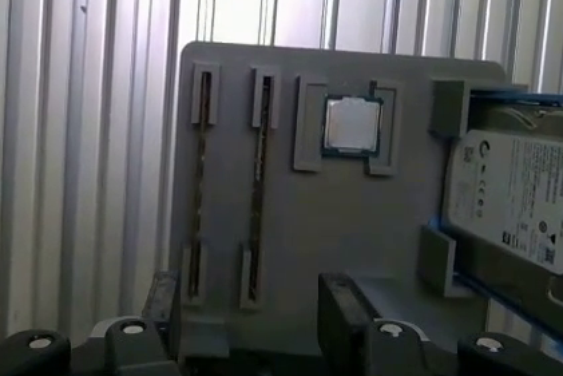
> Answer right or left: where is the square processor relative to the hard drive in the photo?
left
> Does the square processor stay within the width that fits between gripper fingers opened to 5 cm? Return a boolean.
True
> Up or down: where is the hard drive in the image relative to the square processor?
down
